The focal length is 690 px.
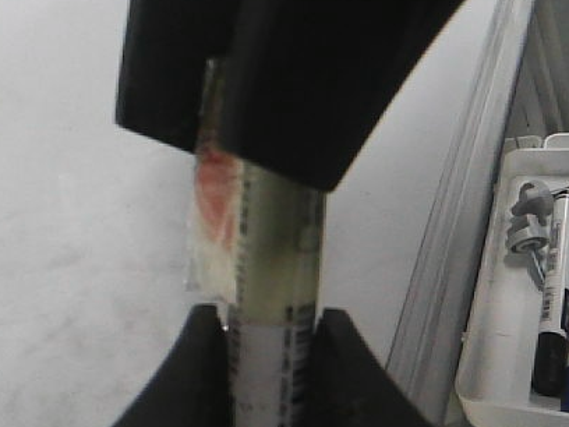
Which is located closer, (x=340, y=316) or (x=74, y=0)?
(x=340, y=316)

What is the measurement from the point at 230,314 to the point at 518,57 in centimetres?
27.5

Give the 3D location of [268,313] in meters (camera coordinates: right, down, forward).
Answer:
(-0.002, 0.014, 0.095)

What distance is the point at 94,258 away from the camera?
0.19m

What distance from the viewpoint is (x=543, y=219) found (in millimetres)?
453

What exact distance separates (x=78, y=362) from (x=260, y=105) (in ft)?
0.36

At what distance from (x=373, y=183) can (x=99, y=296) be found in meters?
0.11

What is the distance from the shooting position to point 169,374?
9.1 centimetres

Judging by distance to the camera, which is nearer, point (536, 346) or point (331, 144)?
point (331, 144)

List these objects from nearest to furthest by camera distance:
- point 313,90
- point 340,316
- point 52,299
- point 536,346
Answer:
1. point 313,90
2. point 340,316
3. point 52,299
4. point 536,346

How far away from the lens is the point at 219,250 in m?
0.10

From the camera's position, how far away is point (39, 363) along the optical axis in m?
0.17

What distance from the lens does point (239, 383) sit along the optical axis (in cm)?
9.9

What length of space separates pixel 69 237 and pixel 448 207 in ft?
0.46

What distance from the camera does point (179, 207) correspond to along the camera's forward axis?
0.21 m

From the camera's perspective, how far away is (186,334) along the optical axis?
0.10 metres

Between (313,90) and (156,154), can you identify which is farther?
(156,154)

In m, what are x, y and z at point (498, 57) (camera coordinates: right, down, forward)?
(0.102, -0.074, 0.327)

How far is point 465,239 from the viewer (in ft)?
0.82

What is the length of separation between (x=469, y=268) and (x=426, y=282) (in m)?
0.02

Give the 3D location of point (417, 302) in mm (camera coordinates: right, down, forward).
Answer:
(44, 29, 230)

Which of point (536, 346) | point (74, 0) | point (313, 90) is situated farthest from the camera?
point (536, 346)

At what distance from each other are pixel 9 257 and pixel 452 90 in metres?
0.20
